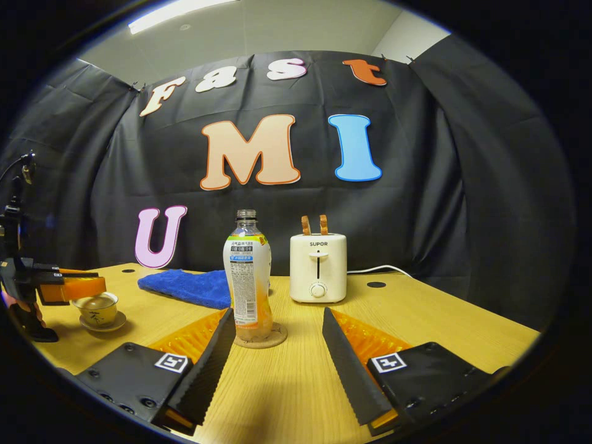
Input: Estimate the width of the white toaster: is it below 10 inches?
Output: yes
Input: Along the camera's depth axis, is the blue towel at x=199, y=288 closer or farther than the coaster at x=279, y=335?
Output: farther
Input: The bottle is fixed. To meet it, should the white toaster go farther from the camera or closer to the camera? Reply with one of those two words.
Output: closer
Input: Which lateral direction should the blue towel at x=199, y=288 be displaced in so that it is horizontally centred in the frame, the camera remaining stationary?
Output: right
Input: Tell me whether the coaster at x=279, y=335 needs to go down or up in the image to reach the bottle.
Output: up
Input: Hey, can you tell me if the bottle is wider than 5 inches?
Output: no
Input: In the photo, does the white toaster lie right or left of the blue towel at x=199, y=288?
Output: right
